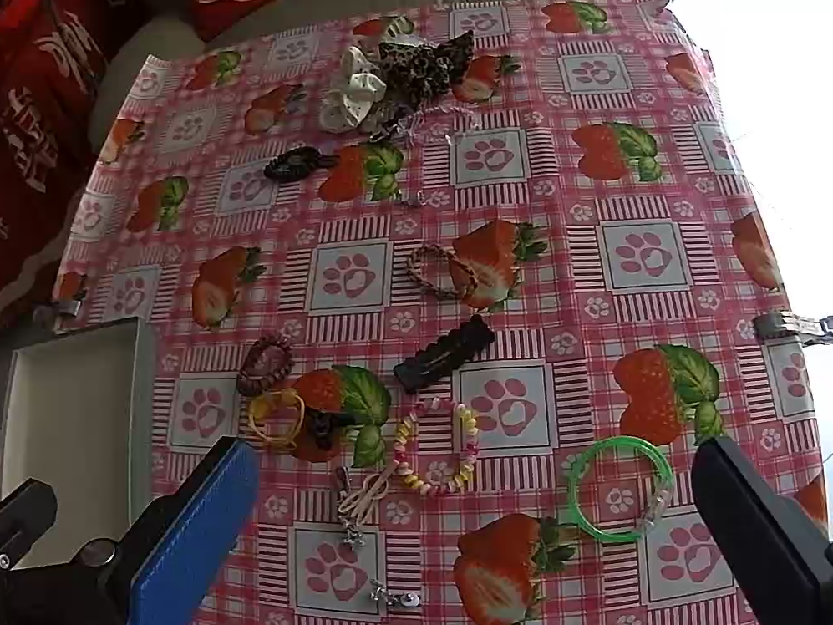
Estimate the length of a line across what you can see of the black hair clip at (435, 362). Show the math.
Real size ≈ 8.1 cm
Endpoints: (400, 384), (490, 328)
Apparent size = √((490 − 400)² + (384 − 328)²) = 106 px
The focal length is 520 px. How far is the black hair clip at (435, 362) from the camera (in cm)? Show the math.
Distance = focal length × real size / apparent size = 520 × 8.1 / 106 = 39.7 cm
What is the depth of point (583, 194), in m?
0.457
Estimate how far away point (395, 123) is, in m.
0.515
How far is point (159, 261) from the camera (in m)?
0.476
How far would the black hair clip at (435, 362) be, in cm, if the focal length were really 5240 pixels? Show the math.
Distance = focal length × real size / apparent size = 5240 × 8.1 / 106 = 400.4 cm
